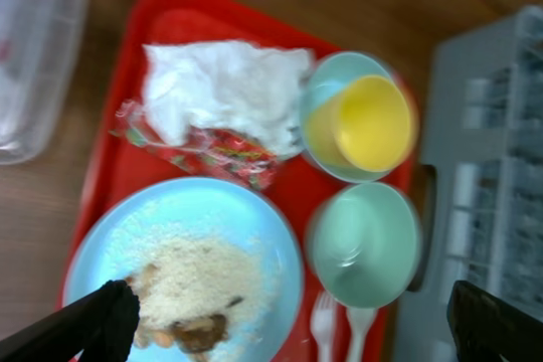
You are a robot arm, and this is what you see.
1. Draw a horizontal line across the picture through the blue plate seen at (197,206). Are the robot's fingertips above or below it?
below
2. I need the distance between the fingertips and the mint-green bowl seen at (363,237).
27.2 cm
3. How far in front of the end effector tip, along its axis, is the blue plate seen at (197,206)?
16.9 cm
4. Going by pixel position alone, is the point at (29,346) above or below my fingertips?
below
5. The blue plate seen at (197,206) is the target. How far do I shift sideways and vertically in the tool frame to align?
left 8.1 cm, down 6.9 cm
